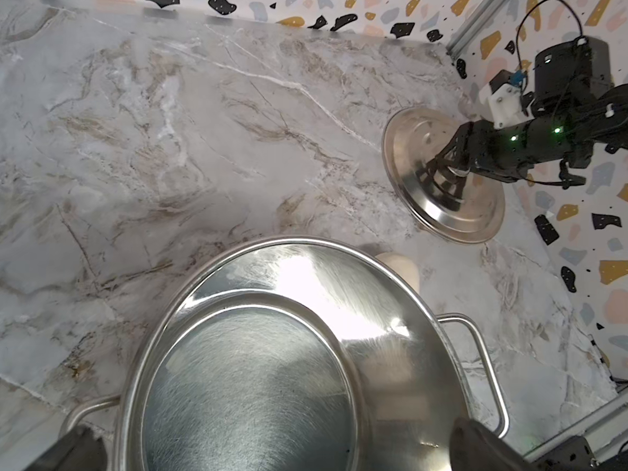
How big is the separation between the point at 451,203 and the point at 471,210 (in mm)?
43

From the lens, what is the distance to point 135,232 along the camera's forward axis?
0.385m

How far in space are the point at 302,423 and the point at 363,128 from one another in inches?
16.97

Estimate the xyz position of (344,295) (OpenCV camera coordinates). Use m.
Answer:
(0.028, 0.056, 0.355)

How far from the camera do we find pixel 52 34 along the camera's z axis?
16.91 inches

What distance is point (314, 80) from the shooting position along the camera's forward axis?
602 millimetres

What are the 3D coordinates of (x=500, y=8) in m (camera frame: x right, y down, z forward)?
(0.386, -0.446, 0.799)

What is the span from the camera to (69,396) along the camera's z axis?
307 millimetres

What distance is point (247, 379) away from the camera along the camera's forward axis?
15.02 inches

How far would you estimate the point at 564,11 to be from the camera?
2.333ft

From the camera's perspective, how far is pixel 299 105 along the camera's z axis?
1.861ft

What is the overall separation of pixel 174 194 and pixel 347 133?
0.299 meters

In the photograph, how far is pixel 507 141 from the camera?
0.505 m

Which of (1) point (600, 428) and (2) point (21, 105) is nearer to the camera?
(2) point (21, 105)

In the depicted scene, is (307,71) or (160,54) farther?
(307,71)

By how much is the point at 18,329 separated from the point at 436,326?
1.234 ft

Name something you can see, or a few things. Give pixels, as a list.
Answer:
- spoon [397,263]

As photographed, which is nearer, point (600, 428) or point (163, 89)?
point (163, 89)
